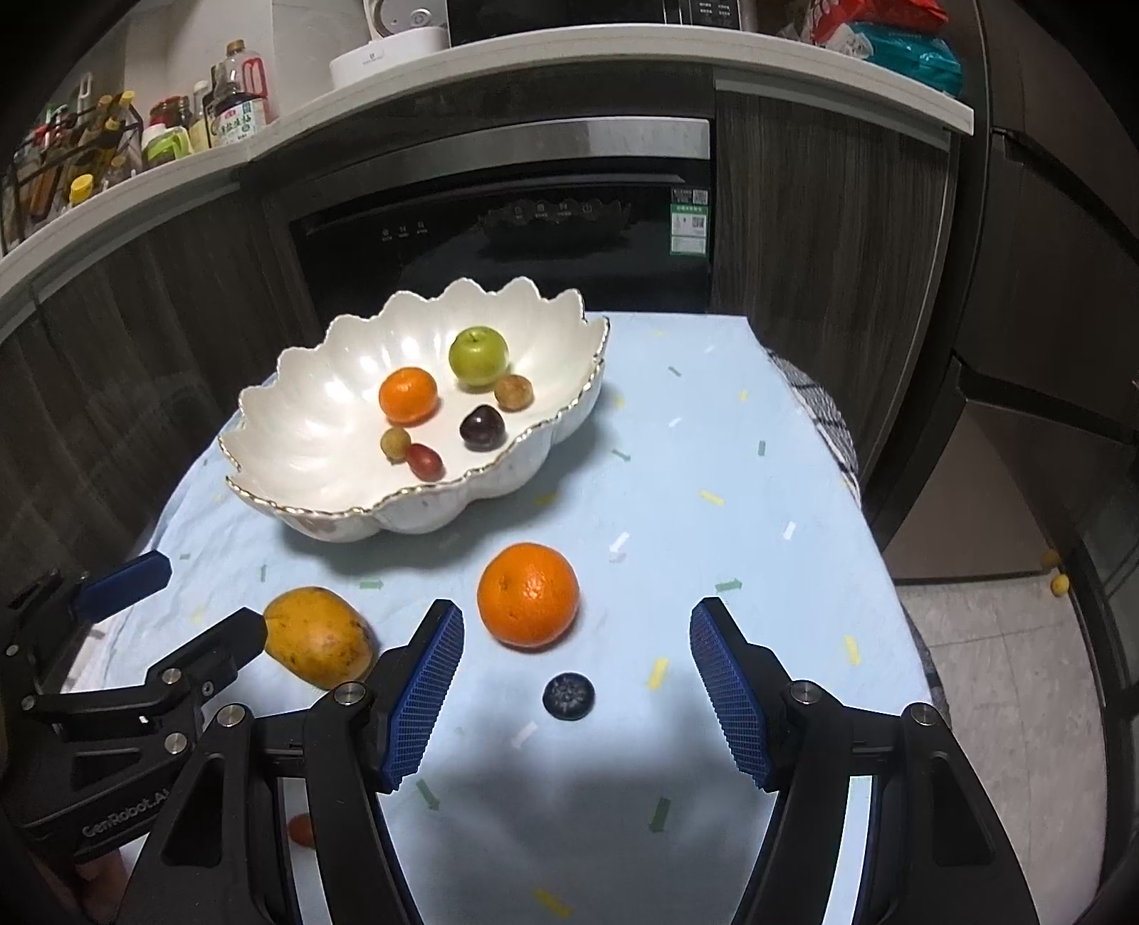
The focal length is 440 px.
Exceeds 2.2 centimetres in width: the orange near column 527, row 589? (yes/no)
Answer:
Yes.
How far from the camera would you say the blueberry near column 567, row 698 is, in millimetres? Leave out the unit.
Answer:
166
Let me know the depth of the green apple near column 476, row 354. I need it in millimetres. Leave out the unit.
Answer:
314
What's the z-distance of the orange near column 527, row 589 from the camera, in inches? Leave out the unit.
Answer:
7.0
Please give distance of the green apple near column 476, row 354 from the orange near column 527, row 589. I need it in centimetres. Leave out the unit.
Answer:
20.5
